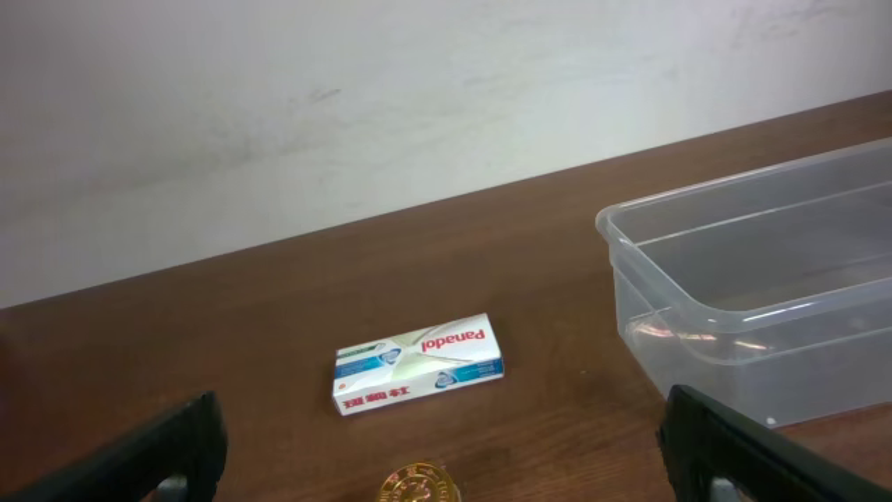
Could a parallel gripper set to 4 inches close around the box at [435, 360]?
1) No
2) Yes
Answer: 2)
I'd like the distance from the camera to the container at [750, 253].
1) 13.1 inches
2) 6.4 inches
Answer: 1)
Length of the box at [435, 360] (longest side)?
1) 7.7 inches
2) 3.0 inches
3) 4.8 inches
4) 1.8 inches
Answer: 3)
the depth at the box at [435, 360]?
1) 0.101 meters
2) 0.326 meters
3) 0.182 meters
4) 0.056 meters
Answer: 2)
